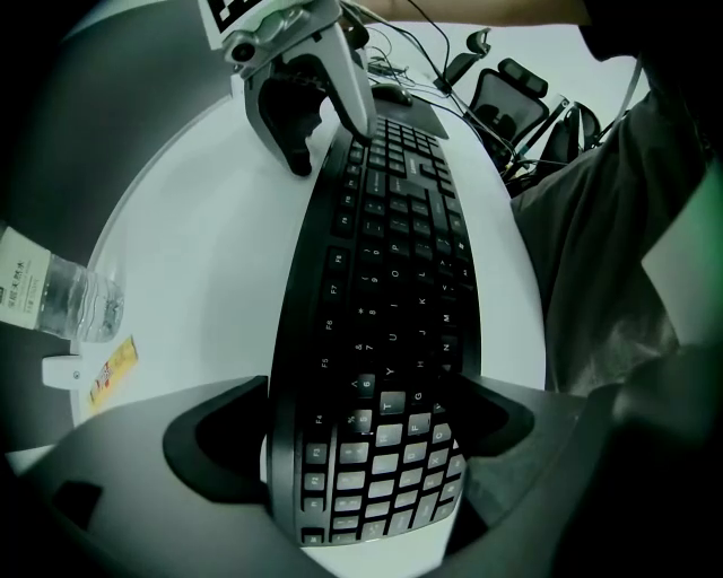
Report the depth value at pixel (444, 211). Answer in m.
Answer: 0.138
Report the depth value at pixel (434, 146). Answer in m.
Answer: 0.177
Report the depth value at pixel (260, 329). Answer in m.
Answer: 0.104
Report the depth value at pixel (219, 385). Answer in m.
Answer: 0.060
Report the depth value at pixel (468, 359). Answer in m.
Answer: 0.117
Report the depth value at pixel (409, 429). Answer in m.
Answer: 0.084
